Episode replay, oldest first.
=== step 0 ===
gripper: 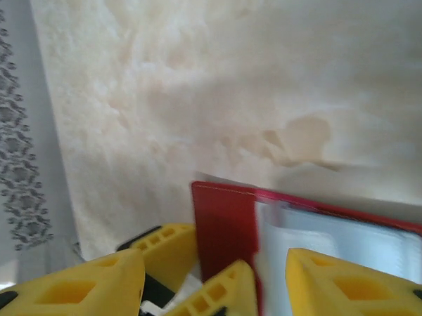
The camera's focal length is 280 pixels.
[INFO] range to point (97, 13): 287 mm
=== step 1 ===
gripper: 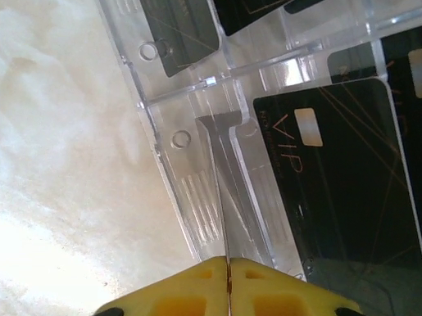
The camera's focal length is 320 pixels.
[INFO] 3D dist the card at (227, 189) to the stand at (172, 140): 31 mm
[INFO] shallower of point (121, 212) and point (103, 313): Point (103, 313)
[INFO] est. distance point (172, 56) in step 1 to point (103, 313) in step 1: 89 mm
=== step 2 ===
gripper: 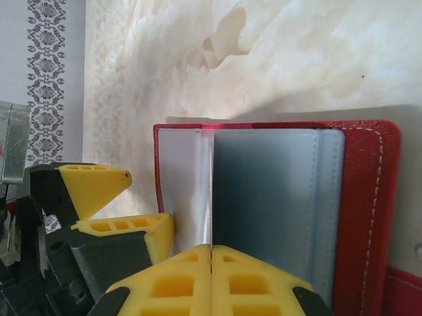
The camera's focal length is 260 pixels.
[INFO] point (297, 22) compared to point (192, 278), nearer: Point (192, 278)
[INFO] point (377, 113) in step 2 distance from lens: 77 mm
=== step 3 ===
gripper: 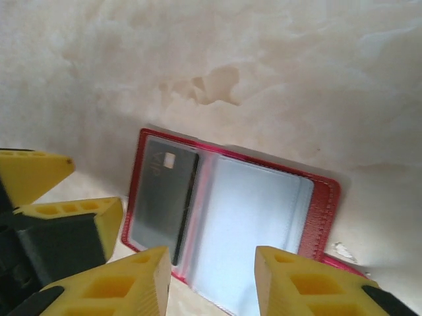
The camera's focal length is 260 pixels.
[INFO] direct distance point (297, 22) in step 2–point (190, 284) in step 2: 102 mm
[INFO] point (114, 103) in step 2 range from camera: 340 mm
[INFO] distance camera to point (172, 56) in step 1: 121 mm
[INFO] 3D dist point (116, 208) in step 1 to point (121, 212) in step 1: 3 mm
